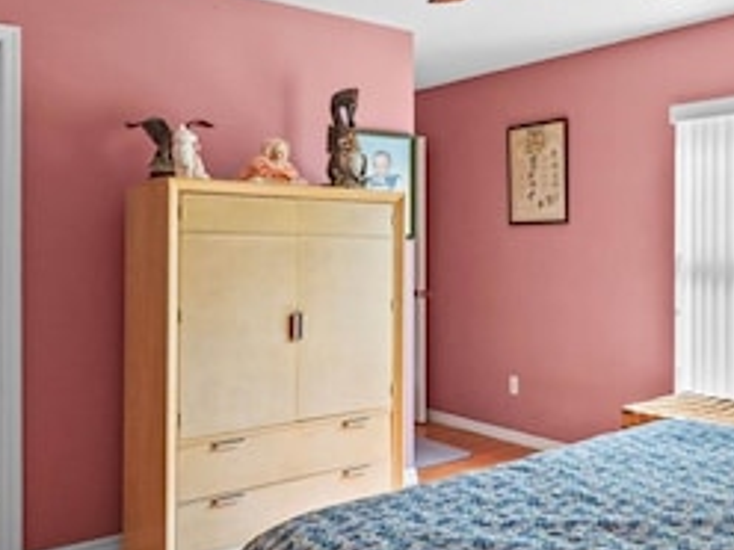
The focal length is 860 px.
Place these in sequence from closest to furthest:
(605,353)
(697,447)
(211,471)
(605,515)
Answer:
1. (605,515)
2. (697,447)
3. (211,471)
4. (605,353)

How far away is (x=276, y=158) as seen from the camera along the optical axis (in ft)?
12.7

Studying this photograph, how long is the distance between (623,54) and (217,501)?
9.83 ft

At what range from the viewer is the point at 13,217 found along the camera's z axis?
3687 mm

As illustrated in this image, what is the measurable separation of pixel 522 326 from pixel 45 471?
270 centimetres

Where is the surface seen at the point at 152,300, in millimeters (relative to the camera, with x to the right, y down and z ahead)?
(-754, 93, 3578)

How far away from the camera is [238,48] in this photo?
413cm

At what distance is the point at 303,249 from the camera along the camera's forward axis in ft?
12.2

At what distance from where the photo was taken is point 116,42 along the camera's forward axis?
12.7ft

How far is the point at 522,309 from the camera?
5.35 metres

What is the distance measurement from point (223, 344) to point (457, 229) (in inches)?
108

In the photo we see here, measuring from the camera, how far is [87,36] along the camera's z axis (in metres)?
3.82

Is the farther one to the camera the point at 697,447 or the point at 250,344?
the point at 250,344

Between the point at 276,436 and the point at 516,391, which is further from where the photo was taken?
the point at 516,391

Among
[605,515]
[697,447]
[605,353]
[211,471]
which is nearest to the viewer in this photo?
[605,515]

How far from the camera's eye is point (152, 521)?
141 inches

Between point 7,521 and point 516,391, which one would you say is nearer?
point 7,521

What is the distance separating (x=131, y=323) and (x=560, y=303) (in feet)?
7.90

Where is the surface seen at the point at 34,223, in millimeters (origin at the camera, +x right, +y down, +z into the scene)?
(-1208, -202, 3760)

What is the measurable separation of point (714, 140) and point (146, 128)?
2545 mm

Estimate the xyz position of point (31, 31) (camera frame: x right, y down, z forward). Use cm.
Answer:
(-121, -93, 372)

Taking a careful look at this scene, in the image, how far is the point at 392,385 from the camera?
12.9ft

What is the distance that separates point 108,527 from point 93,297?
0.94 meters
